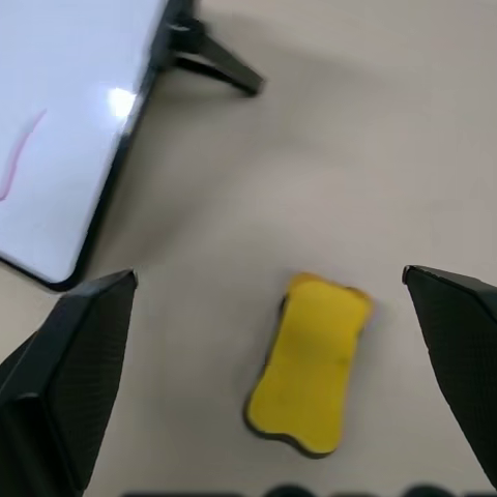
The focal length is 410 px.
The estimate for the length of the eraser near (x=311, y=363) is 65 mm.
A gripper closing on the eraser near (x=311, y=363) needs an opening of about 32 mm.
